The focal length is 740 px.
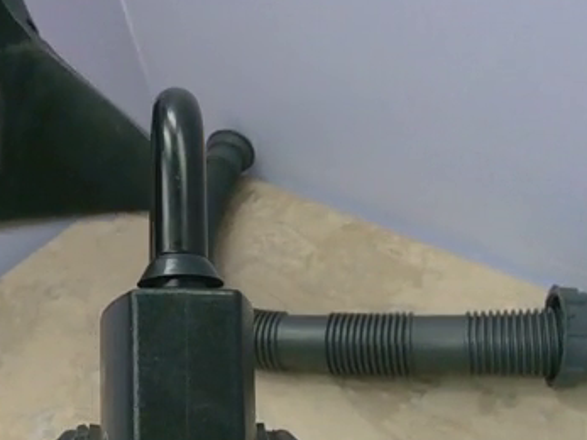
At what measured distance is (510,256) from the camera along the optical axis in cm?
62.1

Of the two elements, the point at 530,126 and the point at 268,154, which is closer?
the point at 530,126

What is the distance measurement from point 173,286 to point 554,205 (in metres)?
0.501

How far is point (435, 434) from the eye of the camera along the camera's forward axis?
1.692 feet

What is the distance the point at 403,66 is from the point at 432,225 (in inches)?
5.81

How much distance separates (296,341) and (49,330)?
0.264m

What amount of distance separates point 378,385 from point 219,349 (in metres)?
0.469

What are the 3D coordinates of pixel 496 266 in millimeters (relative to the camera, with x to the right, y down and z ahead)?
(165, 40, 635)

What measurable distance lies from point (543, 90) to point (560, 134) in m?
0.033

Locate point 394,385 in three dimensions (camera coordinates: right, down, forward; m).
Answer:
(0.074, 0.123, 0.554)

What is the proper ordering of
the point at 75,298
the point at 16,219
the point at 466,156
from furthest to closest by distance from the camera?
the point at 75,298 → the point at 466,156 → the point at 16,219

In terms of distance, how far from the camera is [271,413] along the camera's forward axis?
1.809 ft

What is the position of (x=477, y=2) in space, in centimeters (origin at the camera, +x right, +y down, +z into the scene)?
(11.9, -14.2, 52.0)

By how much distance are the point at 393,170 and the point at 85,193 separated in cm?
48.1

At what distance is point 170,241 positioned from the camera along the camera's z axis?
113mm

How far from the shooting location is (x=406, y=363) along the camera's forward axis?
0.531m

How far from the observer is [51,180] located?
8.09 inches

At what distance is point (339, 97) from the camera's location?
0.662 metres

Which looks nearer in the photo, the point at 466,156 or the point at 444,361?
the point at 444,361

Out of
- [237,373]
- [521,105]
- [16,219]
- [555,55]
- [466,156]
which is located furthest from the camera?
[466,156]

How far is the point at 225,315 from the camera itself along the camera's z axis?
0.351ft

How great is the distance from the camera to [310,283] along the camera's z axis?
661mm

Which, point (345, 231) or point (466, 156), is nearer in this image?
point (466, 156)
